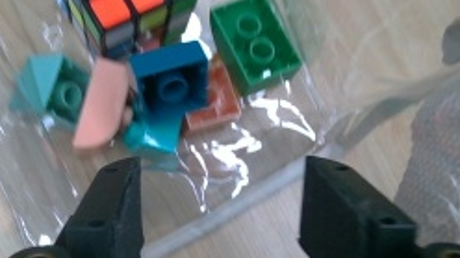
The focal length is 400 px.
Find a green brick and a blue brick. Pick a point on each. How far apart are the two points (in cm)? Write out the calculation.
Green brick: pixel (255, 39), depth ≈ 21.2 cm
Blue brick: pixel (171, 80), depth ≈ 19.8 cm
Difference across the image ≈ 5.0 cm
Depth difference = 21.2 - 19.8 = 1.4 cm
Total distance = √(difference across the image² + depth difference²) = √(5.0² + 1.4²) = 5.2 cm
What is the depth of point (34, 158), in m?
0.220
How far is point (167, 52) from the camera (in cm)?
19.2
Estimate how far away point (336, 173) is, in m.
0.092
